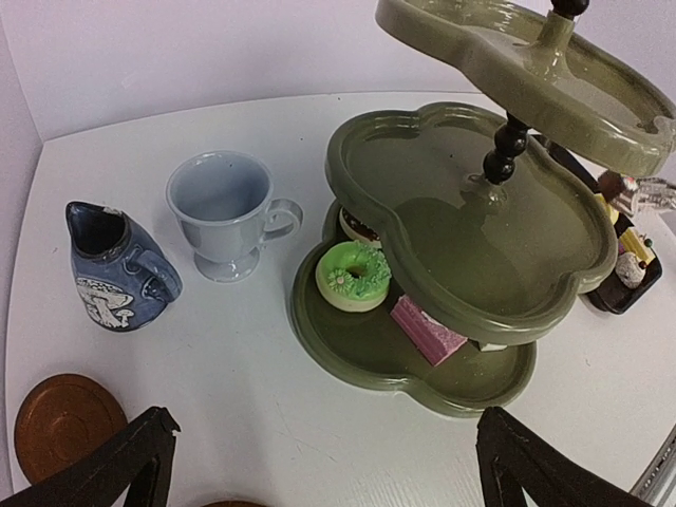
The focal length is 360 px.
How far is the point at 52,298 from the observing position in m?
0.282

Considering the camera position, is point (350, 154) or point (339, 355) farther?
point (339, 355)

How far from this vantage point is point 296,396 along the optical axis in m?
0.272

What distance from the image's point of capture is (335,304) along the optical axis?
0.315 meters

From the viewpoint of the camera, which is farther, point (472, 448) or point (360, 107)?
point (360, 107)

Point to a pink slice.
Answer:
(428, 330)

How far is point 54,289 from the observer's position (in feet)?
0.943

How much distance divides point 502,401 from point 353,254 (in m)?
0.194

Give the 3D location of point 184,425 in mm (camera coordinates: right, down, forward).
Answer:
(-111, 138, 243)

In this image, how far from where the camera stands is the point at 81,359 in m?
0.255

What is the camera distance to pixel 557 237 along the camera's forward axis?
23.4 cm

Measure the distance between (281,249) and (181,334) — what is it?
13.0cm

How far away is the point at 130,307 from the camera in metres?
0.262

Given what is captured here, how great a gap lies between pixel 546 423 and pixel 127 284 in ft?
1.299

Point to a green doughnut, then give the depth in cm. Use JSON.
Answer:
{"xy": [354, 277], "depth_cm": 32.5}

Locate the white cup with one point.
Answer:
(222, 211)

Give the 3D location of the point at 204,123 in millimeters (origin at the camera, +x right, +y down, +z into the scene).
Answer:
(-176, -179, 476)

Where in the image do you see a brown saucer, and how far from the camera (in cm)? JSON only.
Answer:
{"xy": [63, 423], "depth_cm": 21.2}

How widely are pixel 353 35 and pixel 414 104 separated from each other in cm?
16.7

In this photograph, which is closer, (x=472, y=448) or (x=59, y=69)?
(x=472, y=448)

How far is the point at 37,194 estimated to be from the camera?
13.98 inches
